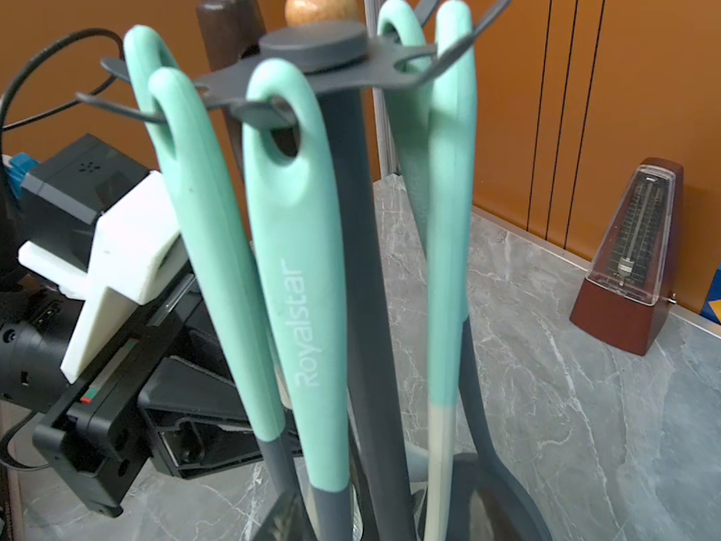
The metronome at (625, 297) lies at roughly 52.1 centimetres from the camera.
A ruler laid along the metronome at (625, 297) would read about 20.2 centimetres.
